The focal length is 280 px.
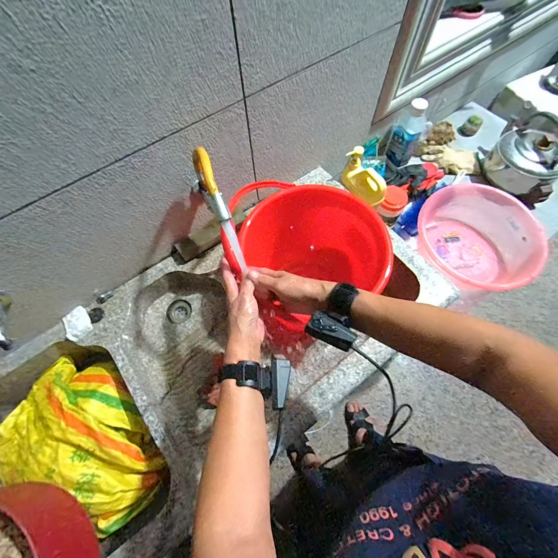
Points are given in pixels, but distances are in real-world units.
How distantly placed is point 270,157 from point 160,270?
0.401m

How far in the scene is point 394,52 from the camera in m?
0.703

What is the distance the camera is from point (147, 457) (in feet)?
2.097

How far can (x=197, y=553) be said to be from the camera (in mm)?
266

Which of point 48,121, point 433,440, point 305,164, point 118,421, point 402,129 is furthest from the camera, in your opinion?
point 433,440

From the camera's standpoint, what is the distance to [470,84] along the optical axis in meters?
1.056

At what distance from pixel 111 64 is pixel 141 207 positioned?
0.832 ft

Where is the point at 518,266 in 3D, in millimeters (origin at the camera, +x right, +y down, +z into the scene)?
(723, -39, 849)

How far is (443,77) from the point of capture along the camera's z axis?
3.015 feet

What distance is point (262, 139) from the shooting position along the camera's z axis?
64.9cm

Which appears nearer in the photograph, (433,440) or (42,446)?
(42,446)

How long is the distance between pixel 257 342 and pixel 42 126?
431 mm

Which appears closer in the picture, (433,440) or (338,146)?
(338,146)

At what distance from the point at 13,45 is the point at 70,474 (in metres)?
0.702

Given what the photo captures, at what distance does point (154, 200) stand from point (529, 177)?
1.117 meters

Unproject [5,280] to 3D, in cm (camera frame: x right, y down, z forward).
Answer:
(-50.8, 0.4, 52.3)

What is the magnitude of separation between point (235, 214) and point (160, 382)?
1.536 feet

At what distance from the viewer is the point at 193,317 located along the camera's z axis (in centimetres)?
75.9

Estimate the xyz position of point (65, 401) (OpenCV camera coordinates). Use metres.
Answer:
(-0.452, 0.260, 0.595)

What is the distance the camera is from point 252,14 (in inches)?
17.61

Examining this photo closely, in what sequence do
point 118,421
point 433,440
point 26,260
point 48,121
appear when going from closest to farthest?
point 48,121 < point 26,260 < point 118,421 < point 433,440

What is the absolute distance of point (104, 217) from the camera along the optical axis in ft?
1.810

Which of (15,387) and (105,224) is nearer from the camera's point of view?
(105,224)
